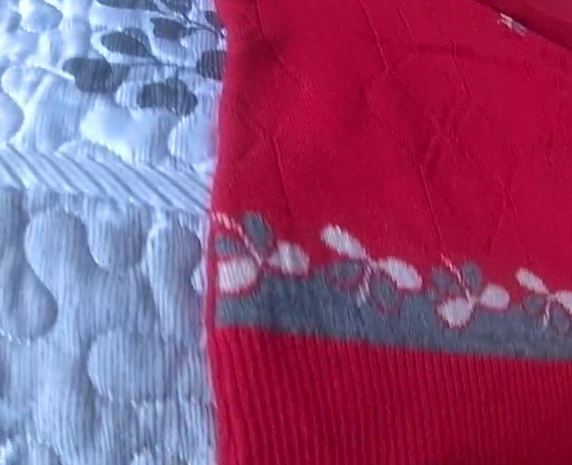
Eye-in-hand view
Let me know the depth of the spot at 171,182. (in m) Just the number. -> 0.151
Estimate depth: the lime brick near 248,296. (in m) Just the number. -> not found
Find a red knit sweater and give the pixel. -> 458,160
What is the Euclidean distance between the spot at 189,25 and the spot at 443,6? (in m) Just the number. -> 0.168
